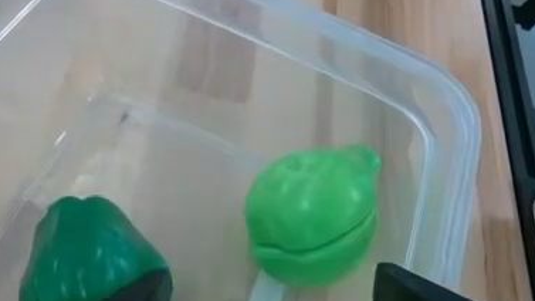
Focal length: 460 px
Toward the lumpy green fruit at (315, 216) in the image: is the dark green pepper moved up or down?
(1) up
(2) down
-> 1
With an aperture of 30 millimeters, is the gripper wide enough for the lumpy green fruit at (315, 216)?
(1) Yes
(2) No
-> 2
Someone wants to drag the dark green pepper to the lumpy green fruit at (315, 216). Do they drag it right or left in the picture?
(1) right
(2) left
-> 1
